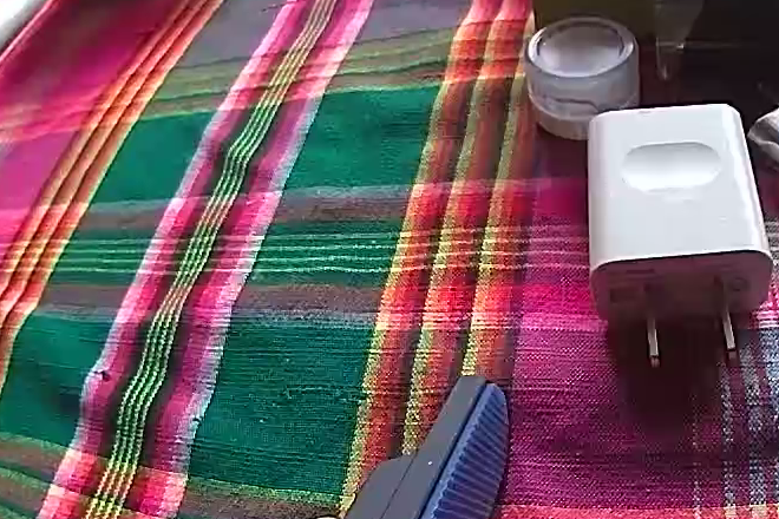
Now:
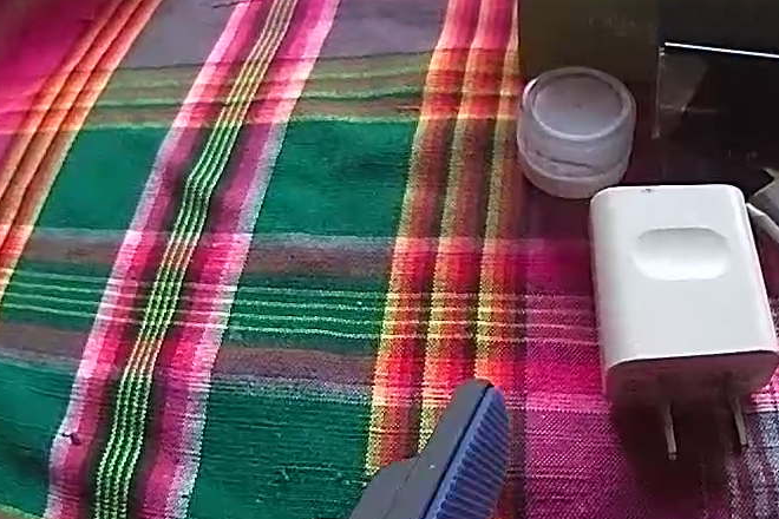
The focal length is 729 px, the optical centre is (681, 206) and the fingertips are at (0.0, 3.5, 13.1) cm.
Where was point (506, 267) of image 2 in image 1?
[513, 203]
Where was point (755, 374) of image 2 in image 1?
[750, 281]
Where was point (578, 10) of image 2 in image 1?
out of view
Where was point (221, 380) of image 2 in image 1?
[240, 315]
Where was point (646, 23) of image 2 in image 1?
out of view
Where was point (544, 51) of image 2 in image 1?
[552, 7]
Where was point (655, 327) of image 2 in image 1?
[641, 233]
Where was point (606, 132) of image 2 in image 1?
[606, 69]
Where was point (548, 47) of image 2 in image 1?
[556, 4]
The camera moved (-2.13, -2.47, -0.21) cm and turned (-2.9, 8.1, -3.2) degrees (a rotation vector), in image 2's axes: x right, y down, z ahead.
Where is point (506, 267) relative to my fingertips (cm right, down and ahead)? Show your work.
In image 1: (513, 203)
Lens distortion: small
With the camera's turn undone = (513, 203) rotated by (2.9, -8.1, 3.2) degrees = (401, 152)
Disparity in y = 152 - 267 = -115 px
Pixels from centre = 152 - 206 = -54 px
Depth = (focal length * move down - pixels from centre * move ahead) / disparity = (729 * (-2.47) - (-54) * (-0.21)) / (-115) = (-1800.63 - 11.34) / (-115) = -1811.97 / (-115) = 15.8 cm
Right of the camera ≈ -3.9 cm
Down from the camera ≈ 1.4 cm
Offset = (right, down, depth) - fingertips = (-3.9, 1.4, 15.8) - (0.0, 3.5, 13.1) = (-3.9, -2.1, 2.7) cm
Between the fingers? no
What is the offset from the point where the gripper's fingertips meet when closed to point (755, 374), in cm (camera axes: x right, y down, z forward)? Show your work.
In image 1: (750, 281)
Lens distortion: small
With the camera's turn undone = (750, 281) rotated by (2.9, -8.1, 3.2) degrees = (643, 244)
Disparity in y = 244 - 374 = -130 px
Pixels from centre = 244 - 206 = 38 px
Depth = (focal length * move down - pixels from centre * move ahead) / disparity = (729 * (-2.47) - 38 * (-0.21)) / (-130) = (-1800.63 - (-7.98)) / (-130) = -1792.65 / (-130) = 13.8 cm
Right of the camera = (x - centre x) * depth / focal length = (755 - 681) * 13.8 / 729 = 1.4 cm
Down from the camera = (y - centre y) * depth / focal length = (374 - 206) * 13.8 / 729 = 3.2 cm
Offset = (right, down, depth) - fingertips = (1.4, 3.2, 13.8) - (0.0, 3.5, 13.1) = (1.4, -0.3, 0.7) cm
Between the fingers? maybe
